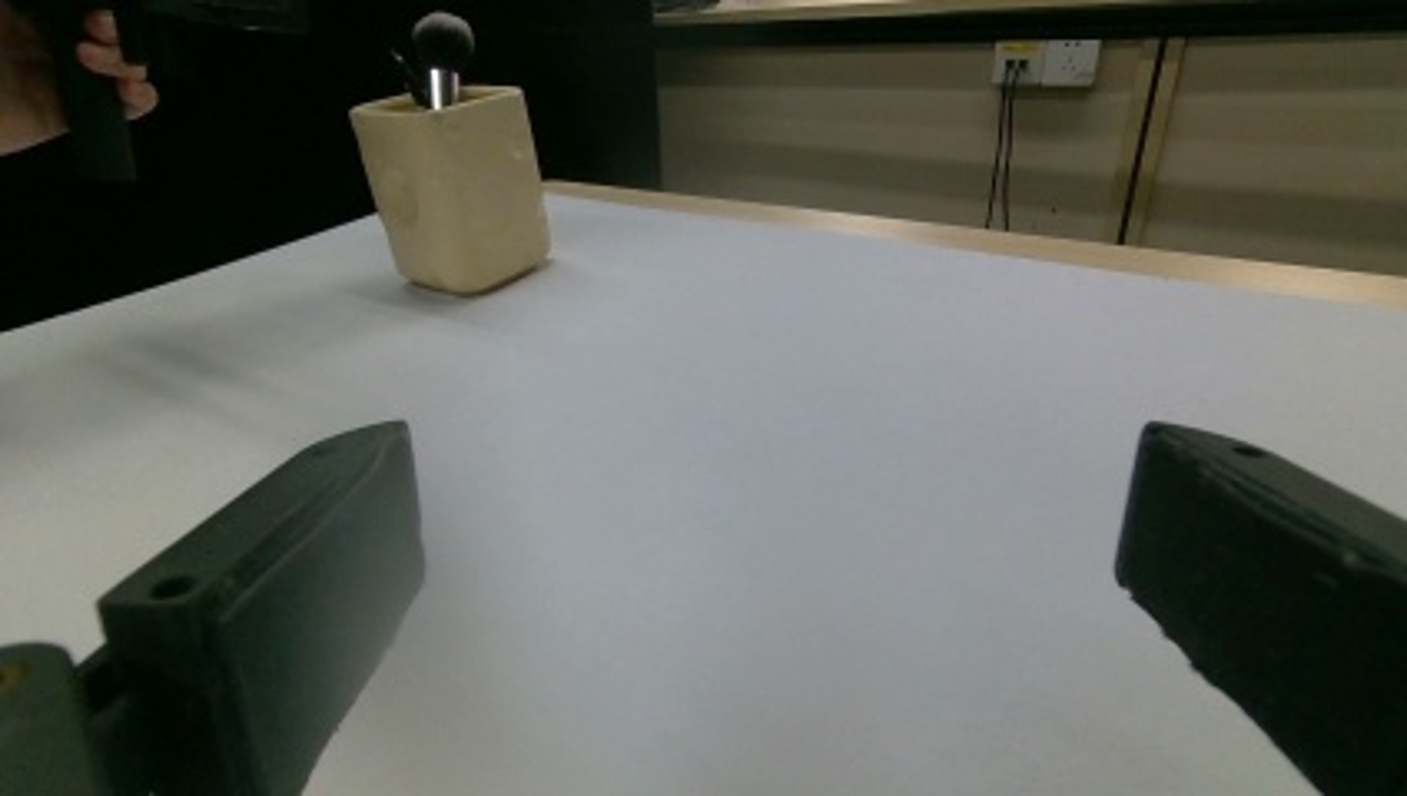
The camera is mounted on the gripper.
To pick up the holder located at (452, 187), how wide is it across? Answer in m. 0.094m
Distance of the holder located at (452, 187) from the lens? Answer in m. Approximately 0.399m.
